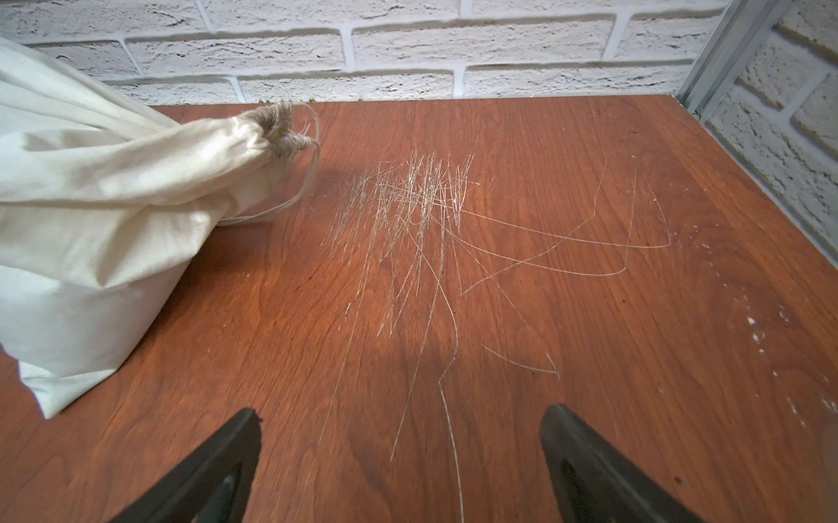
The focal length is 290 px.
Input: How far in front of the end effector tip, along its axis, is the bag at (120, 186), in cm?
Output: In the pointing direction, the distance still to close between the jaws and the bag at (120, 186) is 6.8 centimetres.
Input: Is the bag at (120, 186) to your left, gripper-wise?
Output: yes
